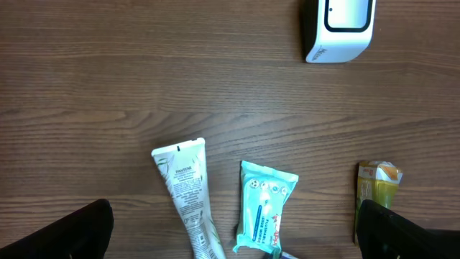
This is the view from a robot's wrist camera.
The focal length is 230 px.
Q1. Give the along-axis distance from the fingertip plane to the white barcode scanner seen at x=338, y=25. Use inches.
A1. 12

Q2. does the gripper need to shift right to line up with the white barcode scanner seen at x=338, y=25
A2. Yes

